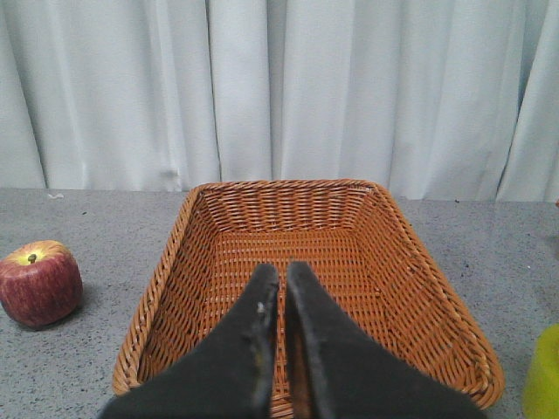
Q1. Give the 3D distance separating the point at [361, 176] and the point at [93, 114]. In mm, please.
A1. 411

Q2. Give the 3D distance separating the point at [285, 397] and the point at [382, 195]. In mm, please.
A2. 292

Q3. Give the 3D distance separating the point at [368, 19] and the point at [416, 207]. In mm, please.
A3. 274

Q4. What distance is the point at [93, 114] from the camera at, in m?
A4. 0.636

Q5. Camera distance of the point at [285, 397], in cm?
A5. 26.8

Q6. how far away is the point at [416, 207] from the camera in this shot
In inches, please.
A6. 25.3

